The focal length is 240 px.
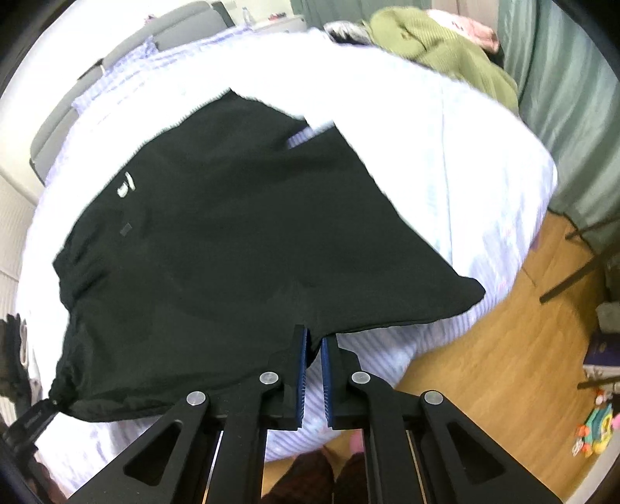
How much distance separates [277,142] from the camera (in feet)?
0.882

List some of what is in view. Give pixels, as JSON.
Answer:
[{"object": "olive-green knitted garment", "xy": [438, 54]}]

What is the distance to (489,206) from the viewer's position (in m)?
0.214

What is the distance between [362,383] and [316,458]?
717 mm

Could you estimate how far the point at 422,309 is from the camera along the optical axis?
172 mm

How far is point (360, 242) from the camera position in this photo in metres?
0.209

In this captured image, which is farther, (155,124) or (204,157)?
(155,124)

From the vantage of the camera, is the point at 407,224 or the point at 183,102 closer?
the point at 407,224

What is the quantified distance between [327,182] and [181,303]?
19.6 cm

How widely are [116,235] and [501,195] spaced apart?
53.8 centimetres

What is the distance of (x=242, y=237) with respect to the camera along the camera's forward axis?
22.7 cm

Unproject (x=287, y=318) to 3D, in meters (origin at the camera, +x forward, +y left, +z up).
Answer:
(0.193, 0.020, -0.042)

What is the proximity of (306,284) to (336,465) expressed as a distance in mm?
703

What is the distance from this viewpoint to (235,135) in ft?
0.965

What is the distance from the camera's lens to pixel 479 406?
0.552 meters

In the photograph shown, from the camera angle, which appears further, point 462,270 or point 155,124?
point 155,124

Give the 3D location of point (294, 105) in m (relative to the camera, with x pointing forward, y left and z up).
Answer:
(0.305, 0.028, 0.250)

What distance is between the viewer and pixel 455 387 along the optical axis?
592 mm
